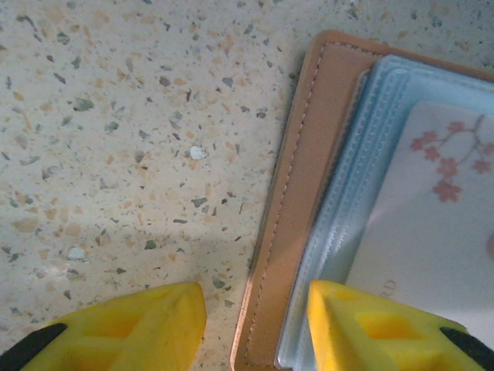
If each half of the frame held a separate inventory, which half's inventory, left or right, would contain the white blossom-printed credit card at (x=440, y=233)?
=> right
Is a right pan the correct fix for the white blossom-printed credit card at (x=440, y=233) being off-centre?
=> yes
